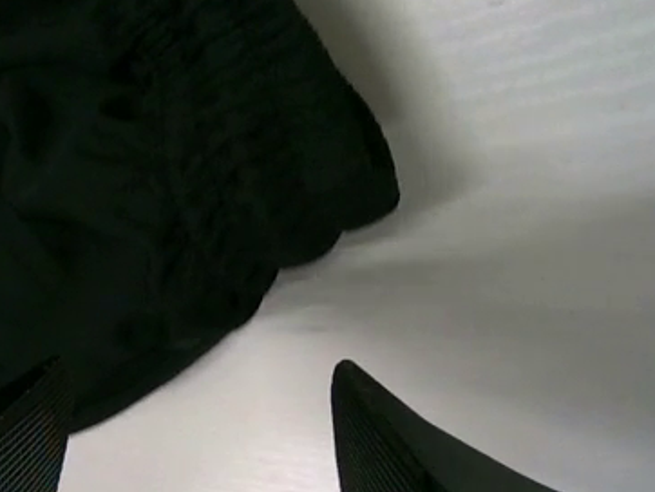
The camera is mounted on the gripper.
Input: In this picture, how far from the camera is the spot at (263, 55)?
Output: approximately 14.4 centimetres
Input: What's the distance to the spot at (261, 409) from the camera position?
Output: approximately 23.1 centimetres
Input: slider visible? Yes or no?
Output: no
